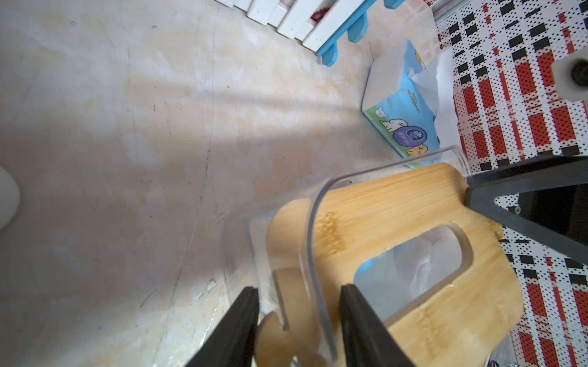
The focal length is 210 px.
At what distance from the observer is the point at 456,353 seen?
112mm

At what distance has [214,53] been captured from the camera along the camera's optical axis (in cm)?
16.8

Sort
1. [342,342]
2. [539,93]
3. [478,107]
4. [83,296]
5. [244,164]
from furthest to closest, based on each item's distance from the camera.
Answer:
[478,107]
[539,93]
[244,164]
[83,296]
[342,342]

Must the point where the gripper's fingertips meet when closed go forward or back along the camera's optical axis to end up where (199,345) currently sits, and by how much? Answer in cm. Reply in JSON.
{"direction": "forward", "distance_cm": 3.6}

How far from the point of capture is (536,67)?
0.46 meters

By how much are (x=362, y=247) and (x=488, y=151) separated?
63.7cm

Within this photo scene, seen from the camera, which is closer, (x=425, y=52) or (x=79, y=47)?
(x=79, y=47)

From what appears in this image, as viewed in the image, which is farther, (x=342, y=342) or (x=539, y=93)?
(x=539, y=93)

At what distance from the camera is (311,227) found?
0.09 meters

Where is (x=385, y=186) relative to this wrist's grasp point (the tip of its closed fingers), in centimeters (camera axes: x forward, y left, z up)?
(2.8, -5.2, 4.8)

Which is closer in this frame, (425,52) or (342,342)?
(342,342)

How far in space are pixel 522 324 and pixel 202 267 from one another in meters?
0.76

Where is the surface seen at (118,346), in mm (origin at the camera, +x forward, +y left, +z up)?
(110, 96, -83)

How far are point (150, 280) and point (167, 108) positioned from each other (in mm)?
103

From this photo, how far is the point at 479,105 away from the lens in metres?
0.54

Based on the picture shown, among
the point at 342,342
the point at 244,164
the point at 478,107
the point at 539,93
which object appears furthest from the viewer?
the point at 478,107

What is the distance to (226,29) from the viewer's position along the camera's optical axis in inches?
6.98

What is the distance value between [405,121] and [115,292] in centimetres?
30.5

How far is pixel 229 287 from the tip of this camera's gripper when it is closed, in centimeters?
7.4

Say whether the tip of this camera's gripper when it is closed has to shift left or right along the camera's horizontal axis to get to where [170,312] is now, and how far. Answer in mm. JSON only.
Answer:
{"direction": "left", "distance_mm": 77}

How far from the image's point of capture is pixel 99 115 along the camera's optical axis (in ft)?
0.39

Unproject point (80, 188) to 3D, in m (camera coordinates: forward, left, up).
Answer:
(0.111, 0.116, -0.004)

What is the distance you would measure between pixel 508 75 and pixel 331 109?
55.5 centimetres

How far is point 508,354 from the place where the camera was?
1.582ft

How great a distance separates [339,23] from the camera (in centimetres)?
19.8

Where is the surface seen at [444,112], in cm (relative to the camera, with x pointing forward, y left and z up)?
(24.1, -17.2, 7.6)

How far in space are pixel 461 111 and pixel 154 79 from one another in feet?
2.32
